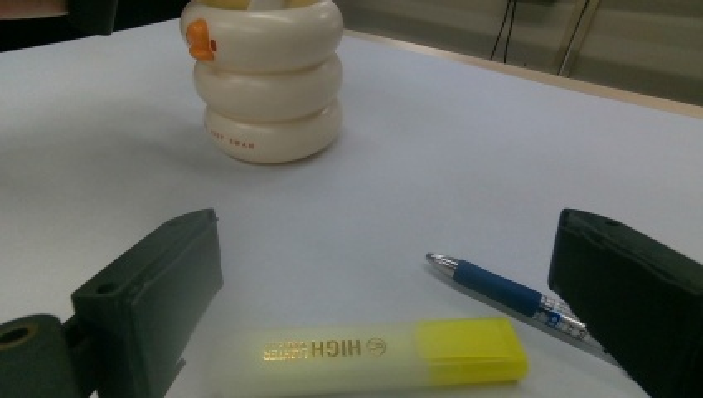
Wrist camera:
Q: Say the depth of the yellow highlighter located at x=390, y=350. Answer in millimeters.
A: 136 mm
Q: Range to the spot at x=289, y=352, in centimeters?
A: 13.4 cm
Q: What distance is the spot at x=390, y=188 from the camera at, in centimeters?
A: 23.6 cm
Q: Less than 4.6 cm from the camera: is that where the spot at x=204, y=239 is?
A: nope
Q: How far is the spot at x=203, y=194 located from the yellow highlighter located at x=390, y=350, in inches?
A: 6.1 in
